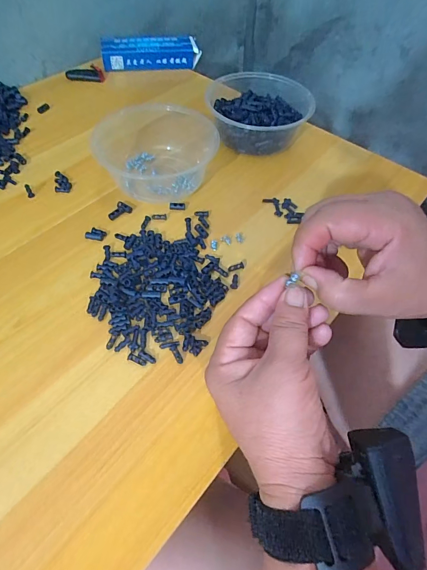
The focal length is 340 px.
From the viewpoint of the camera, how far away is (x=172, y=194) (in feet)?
1.359

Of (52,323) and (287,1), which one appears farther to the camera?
(287,1)

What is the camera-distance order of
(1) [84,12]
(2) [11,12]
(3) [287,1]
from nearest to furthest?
1. (2) [11,12]
2. (1) [84,12]
3. (3) [287,1]

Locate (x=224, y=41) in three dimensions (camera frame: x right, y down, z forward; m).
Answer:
(0.025, -0.581, 0.821)

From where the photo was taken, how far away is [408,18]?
2.237 feet

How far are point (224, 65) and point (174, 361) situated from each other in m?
0.838

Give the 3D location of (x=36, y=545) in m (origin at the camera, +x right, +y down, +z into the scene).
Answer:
(-0.116, 0.171, 0.221)

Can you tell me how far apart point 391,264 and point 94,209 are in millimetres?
321

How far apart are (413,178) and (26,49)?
0.603 metres

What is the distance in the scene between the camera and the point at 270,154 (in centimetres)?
46.7

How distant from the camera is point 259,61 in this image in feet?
2.846

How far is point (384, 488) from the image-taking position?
7.45 inches

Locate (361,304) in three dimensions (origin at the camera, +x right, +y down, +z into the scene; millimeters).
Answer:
(88, 12, 203)

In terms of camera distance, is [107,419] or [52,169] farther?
[52,169]

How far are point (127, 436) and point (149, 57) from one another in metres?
0.593

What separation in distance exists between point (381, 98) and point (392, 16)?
5.79 inches

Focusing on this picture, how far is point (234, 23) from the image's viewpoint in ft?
2.606

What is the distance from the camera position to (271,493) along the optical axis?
176 millimetres

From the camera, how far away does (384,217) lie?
19.2 cm

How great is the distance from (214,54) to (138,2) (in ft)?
0.768

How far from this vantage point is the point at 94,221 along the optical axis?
15.09 inches

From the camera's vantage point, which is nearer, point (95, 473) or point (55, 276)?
point (95, 473)

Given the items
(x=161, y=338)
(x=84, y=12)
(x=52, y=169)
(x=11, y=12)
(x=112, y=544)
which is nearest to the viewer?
(x=112, y=544)
